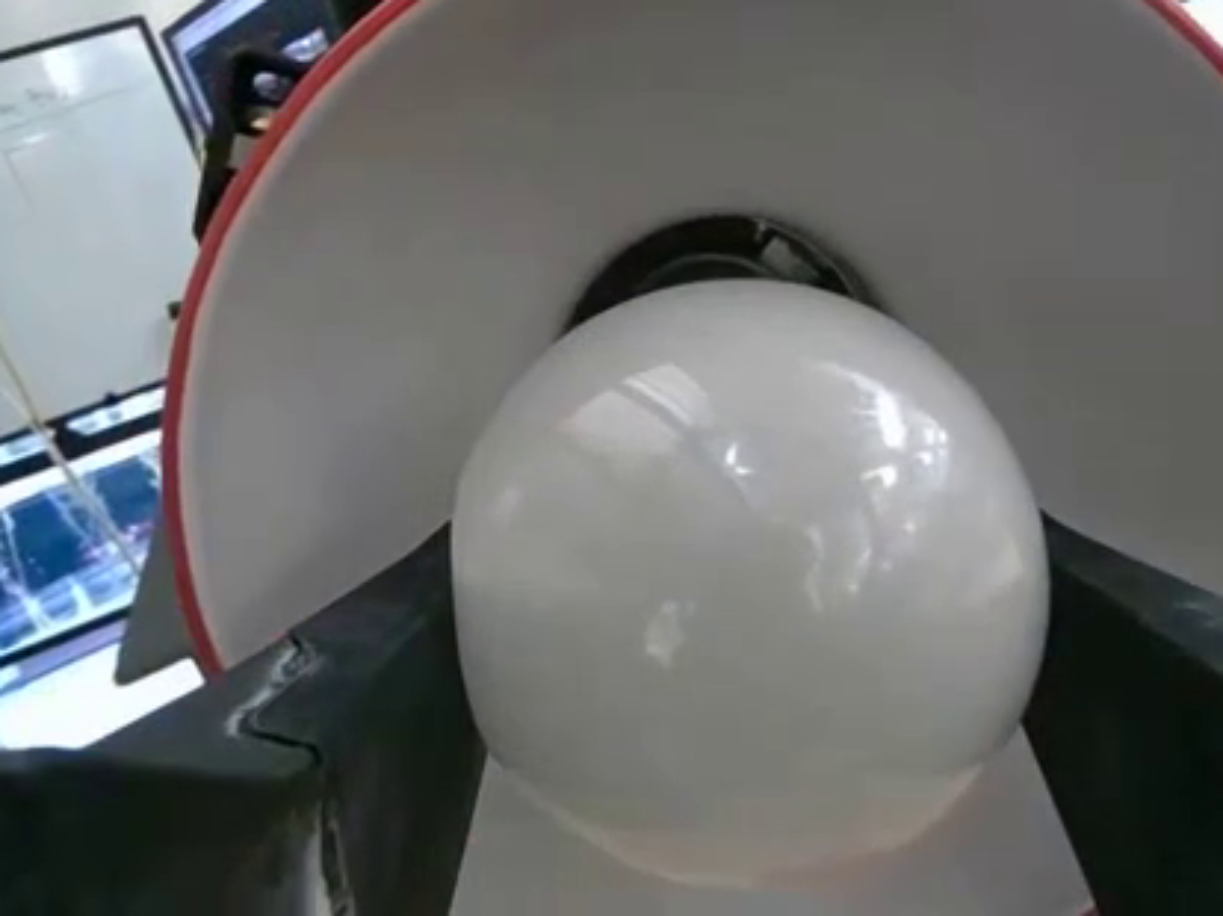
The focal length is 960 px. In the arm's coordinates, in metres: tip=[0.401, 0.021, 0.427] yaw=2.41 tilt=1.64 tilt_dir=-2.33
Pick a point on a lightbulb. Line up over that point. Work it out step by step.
Lightbulb: at (745, 559)
Where the gripper would land: (757, 550)
Offset right in the picture ≈ 0.000 m
Offset up in the picture ≈ -0.031 m
Picture right, in the arm's axes = (cos(yaw), sin(yaw)) = (cos(2.41), sin(2.41)) = (-0.744, 0.668)
Picture up, in the arm's axes = (-sin(yaw), cos(yaw)) = (-0.668, -0.744)
Move = offset right × picture right + offset up × picture up = 0.000 × (-0.744, 0.668) + (-0.031) × (-0.668, -0.744) = (0.021, 0.023) m
Target = tip + move = (0.401, 0.021) + (0.021, 0.023) = (0.422, 0.044) m
Distance to move = √(0.021² + 0.023²) = 0.031 m
Lined up to begin with (within 0.02 m)? 0.031 ≥ 0.02, so no
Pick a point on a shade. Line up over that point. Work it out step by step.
Shade: at (586, 119)
Where the gripper would land: (757, 550)
Offset right in the picture ≈ -0.004 m
Offset up in the picture ≈ 0.009 m
Picture right, in the arm's axes = (cos(yaw), sin(yaw)) = (cos(2.41), sin(2.41)) = (-0.744, 0.668)
Picture up, in the arm's axes = (-sin(yaw), cos(yaw)) = (-0.668, -0.744)
Move = offset right × picture right + offset up × picture up = -0.004 × (-0.744, 0.668) + 0.009 × (-0.668, -0.744) = (-0.003, -0.009) m
Target = tip + move = (0.401, 0.021) + (-0.003, -0.009) = (0.398, 0.012) m
Distance to move = √((-0.003)² + (-0.009)²) = 0.009 m
Lined up to begin with (within 0.02 m)? 0.009 < 0.02, so yes
